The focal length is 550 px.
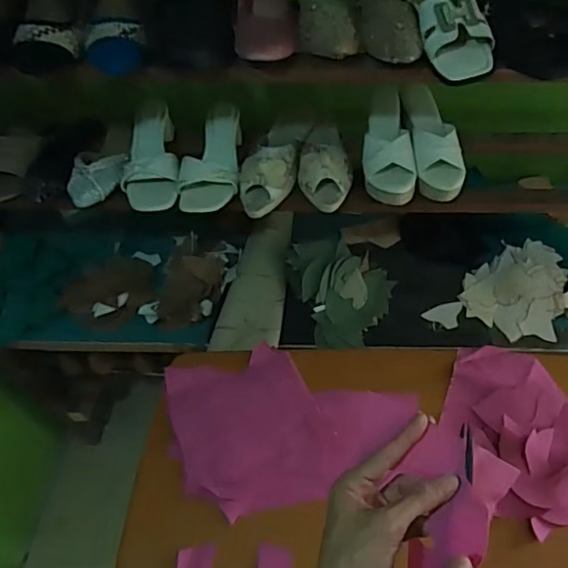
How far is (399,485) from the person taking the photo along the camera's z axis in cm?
43.9

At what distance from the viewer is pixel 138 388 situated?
5.209 ft

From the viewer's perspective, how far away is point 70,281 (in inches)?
45.06

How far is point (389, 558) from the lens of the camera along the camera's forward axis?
1.217 feet

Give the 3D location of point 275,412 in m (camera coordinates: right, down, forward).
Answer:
(-0.012, 0.199, 0.840)

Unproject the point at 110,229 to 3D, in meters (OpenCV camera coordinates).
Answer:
(-0.354, -0.110, 1.205)

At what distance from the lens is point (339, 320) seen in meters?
1.018

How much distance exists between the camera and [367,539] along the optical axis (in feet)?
1.218

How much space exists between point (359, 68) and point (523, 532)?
65.8cm

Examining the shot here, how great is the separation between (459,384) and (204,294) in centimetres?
51.3

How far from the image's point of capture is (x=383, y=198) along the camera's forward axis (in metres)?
0.867

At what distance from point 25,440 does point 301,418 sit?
0.827 m

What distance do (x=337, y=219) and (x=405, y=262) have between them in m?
0.189

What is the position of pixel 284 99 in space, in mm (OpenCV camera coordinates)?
(5, -374, 1159)

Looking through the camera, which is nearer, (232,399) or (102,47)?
(102,47)

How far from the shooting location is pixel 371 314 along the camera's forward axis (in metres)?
1.018

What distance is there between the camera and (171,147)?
3.361 ft

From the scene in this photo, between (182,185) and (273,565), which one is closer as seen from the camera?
(273,565)

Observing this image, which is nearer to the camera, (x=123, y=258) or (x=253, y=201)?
(x=253, y=201)

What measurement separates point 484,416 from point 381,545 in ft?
1.577

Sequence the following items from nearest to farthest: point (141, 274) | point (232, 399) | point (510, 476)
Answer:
point (510, 476) → point (232, 399) → point (141, 274)

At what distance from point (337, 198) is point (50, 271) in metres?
0.636

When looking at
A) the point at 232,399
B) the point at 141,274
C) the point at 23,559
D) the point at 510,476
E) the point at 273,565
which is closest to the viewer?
the point at 510,476
